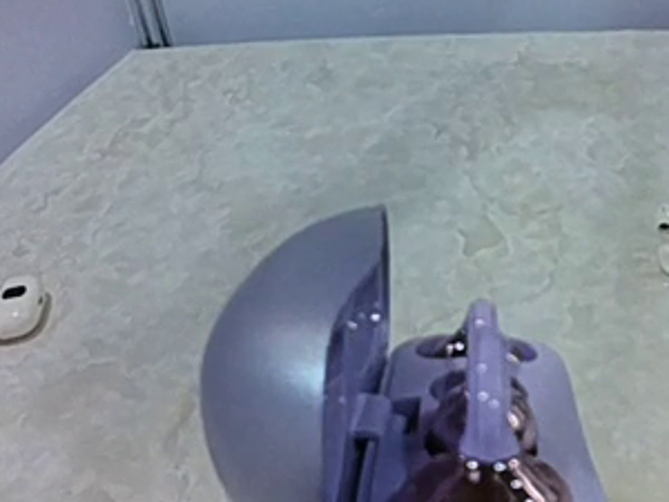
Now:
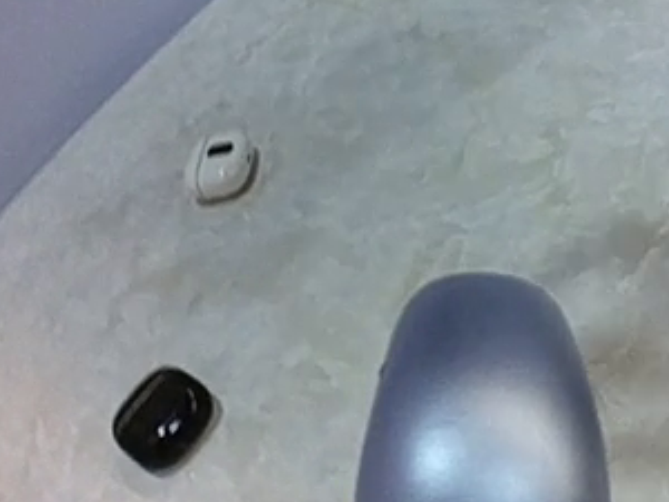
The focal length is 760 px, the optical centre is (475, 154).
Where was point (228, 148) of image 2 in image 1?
[22, 291]
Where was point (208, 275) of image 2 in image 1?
[4, 410]
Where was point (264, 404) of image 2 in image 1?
out of view
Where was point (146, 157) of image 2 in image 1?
out of view
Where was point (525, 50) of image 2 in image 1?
[296, 195]
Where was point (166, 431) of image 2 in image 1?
out of view
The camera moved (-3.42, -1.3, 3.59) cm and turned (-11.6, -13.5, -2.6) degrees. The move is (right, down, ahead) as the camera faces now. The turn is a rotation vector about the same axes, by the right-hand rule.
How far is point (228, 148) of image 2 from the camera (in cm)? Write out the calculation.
Match in image 1: (22, 291)
Lens distortion: too large to triangulate
Depth by eye: about 49.0 cm
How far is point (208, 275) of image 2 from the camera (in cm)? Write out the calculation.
Match in image 1: (4, 410)
Lens distortion: too large to triangulate
Depth by eye: about 43.0 cm
